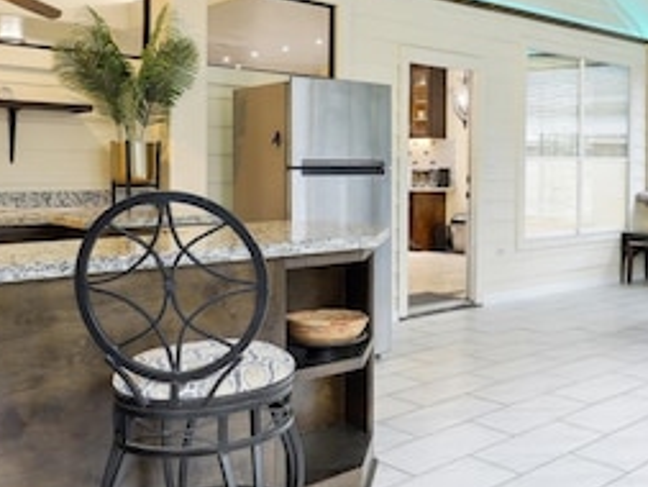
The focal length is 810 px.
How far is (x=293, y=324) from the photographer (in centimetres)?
282

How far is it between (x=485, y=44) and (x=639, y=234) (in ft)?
8.55

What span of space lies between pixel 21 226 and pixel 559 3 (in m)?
5.06

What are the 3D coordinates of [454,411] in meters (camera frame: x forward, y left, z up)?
(3.98, -0.65, -0.81)

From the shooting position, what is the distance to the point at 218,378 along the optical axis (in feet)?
6.70

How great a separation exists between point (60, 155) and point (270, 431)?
3015mm

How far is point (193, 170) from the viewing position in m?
4.82

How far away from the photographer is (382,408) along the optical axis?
13.5ft

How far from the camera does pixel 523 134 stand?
23.1 feet

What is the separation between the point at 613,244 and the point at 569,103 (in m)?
1.53

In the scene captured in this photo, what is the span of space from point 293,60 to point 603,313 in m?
3.10

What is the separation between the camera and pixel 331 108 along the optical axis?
4916mm

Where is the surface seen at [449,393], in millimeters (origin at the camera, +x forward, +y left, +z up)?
(4301, -676, -785)

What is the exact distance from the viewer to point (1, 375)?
224 centimetres

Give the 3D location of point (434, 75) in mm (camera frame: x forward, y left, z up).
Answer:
(10277, -1431, 2169)

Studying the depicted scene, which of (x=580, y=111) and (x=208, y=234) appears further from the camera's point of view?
(x=580, y=111)

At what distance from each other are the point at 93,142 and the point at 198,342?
8.95 feet

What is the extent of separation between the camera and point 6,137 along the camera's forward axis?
14.8 feet

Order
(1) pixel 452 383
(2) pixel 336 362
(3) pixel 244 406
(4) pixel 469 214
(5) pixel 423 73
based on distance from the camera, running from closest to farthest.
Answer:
(3) pixel 244 406
(2) pixel 336 362
(1) pixel 452 383
(4) pixel 469 214
(5) pixel 423 73

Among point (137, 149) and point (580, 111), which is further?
point (580, 111)

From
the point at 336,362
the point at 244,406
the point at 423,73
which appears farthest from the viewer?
the point at 423,73

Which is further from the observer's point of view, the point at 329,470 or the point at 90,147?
the point at 90,147

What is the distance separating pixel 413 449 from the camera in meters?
3.49
